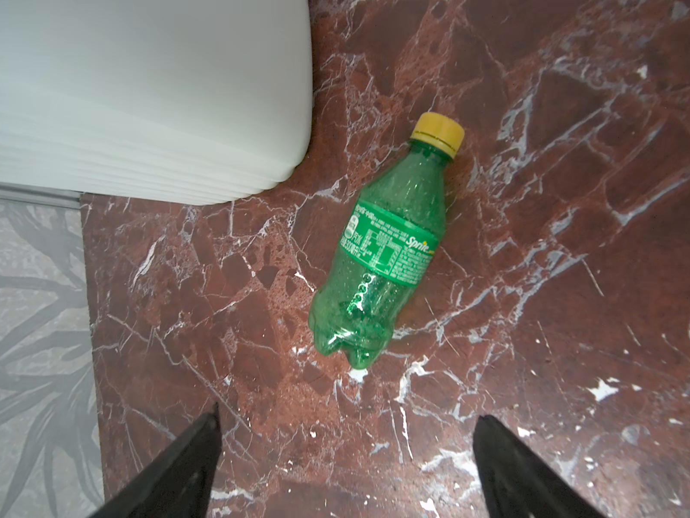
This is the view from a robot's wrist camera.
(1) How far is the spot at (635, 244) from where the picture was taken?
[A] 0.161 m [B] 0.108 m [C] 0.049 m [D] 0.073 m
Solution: [A]
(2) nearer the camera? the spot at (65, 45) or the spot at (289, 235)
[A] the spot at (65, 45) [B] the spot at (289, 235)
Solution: [A]
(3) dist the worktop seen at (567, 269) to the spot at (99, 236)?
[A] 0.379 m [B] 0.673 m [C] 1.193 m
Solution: [B]
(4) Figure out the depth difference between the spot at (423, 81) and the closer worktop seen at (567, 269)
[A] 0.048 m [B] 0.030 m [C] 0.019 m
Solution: [A]
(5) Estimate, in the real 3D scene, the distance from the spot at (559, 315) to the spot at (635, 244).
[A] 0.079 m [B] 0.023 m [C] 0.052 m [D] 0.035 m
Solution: [C]
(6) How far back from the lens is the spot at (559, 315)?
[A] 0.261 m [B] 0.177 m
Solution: [B]
